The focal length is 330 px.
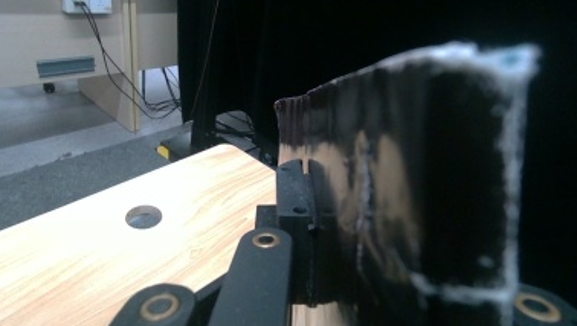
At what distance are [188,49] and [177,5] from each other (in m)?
0.180

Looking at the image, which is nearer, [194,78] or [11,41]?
[11,41]

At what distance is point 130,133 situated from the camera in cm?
170.3

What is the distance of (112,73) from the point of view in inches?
58.22

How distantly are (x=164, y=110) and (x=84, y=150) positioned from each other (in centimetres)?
51.2

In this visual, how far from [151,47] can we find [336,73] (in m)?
0.899

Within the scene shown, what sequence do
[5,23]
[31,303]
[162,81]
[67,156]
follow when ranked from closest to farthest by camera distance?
[31,303] < [5,23] < [67,156] < [162,81]

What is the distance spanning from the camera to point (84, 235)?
41.9cm

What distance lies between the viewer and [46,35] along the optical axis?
3.937 ft

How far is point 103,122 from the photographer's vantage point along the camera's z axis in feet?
5.649

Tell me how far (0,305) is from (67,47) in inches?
49.78

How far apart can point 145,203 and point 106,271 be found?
128 millimetres

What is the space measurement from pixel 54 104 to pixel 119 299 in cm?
183.5

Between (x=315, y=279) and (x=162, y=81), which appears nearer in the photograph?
(x=315, y=279)

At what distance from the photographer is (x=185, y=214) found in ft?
1.613

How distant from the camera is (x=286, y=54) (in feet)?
4.878

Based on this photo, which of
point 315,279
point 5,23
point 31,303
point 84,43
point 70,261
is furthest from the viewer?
point 84,43

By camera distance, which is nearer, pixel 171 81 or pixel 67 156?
pixel 67 156

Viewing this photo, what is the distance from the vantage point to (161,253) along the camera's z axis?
0.423 meters

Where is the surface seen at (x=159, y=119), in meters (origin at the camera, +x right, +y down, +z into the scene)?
(-0.733, -0.247, 1.856)

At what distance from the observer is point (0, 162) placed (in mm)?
1314

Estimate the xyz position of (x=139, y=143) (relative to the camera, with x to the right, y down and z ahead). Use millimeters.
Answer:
(-750, -96, 1639)

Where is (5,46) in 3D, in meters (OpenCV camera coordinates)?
(-0.993, -0.410, 1.125)
